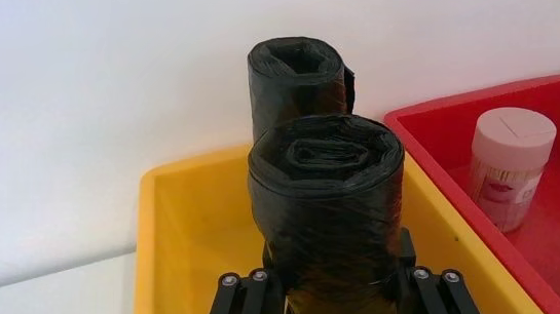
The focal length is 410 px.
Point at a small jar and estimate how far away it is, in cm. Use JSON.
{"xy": [515, 136], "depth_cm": 26.7}
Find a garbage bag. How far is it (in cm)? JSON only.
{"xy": [325, 172], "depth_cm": 13.3}
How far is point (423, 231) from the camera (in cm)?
26.1
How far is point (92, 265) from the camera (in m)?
0.321
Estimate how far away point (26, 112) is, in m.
0.241
